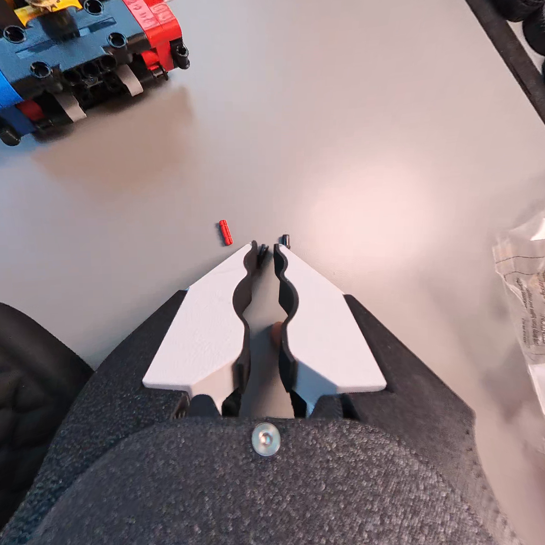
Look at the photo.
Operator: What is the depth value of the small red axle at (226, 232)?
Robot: Roughly 147 millimetres.
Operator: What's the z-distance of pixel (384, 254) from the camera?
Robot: That's 175 millimetres.
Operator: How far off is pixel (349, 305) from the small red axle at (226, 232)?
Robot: It's about 88 millimetres.
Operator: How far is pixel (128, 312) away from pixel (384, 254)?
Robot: The distance is about 169 millimetres.
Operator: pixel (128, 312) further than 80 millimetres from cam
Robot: Yep
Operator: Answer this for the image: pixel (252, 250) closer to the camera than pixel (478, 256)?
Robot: Yep
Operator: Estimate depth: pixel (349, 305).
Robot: Maybe 90 millimetres.
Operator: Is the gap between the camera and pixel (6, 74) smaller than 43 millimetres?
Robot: Nope
